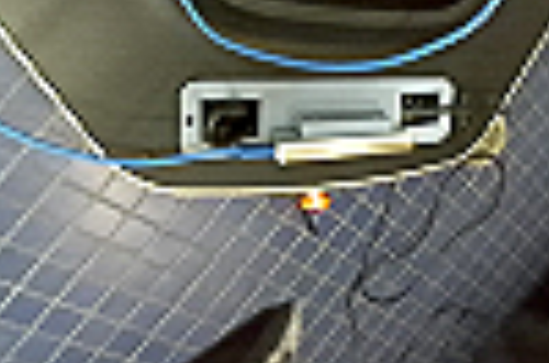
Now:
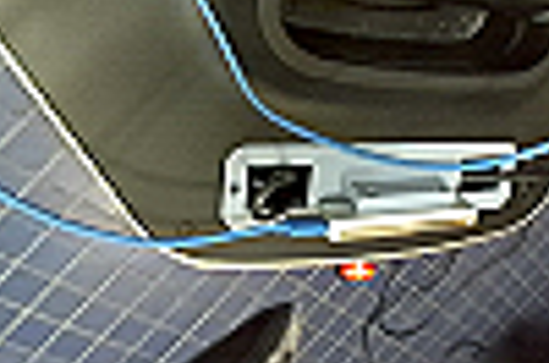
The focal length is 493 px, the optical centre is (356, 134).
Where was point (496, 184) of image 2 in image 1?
[436, 118]
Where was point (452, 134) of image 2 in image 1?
[388, 68]
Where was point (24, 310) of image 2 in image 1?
[14, 288]
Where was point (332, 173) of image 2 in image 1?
[279, 107]
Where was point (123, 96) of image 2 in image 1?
[81, 35]
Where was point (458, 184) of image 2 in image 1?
[399, 117]
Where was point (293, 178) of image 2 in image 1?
[244, 112]
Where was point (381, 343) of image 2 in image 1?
[365, 311]
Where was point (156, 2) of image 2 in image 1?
out of view
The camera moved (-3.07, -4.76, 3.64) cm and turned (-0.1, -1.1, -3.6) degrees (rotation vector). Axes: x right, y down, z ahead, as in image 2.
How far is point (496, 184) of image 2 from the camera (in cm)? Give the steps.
In image 1: (436, 118)
Lens distortion: small
Without the rotation = (436, 118) rotated by (0.1, 1.1, 3.6) degrees = (447, 122)
Shift in y = 122 - 184 = -62 px
Pixels from centre = 122 - 134 = -12 px
Depth = (focal length × move down - pixels from centre × move ahead) / shift = (493 × (-4.76) - (-12) × 3.64) / (-62) = (-2346.68 - (-43.68)) / (-62) = -2303 / (-62) = 37.1 cm
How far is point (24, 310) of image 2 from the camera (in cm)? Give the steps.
In image 1: (14, 288)
Lens distortion: small
Without the rotation = (14, 288) rotated by (0.1, 1.1, 3.6) degrees = (19, 264)
Shift in y = 264 - 310 = -46 px
Pixels from centre = 264 - 134 = 130 px
Depth = (focal length × move down - pixels from centre × move ahead) / shift = (493 × (-4.76) - 130 × 3.64) / (-46) = (-2346.68 - 473.2) / (-46) = -2819.88 / (-46) = 61.3 cm
